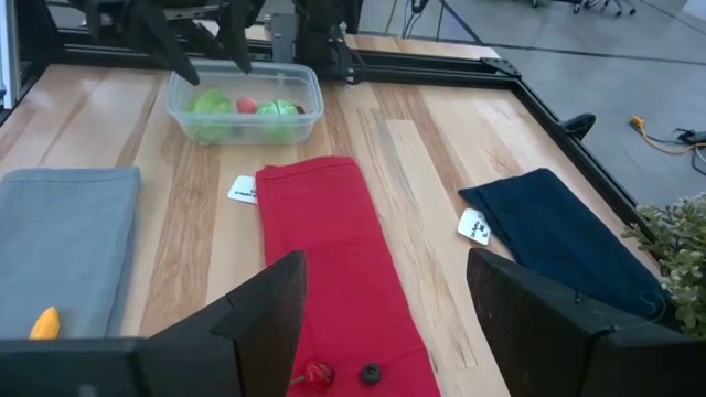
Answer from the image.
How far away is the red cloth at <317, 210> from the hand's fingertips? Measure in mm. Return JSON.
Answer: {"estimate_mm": 265}
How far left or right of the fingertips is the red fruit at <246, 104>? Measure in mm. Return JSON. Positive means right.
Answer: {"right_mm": -144}
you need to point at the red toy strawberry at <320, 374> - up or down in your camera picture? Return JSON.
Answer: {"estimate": "down"}
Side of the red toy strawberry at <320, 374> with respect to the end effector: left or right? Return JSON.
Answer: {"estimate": "left"}
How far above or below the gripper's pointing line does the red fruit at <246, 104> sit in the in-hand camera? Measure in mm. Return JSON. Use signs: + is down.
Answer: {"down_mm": -12}
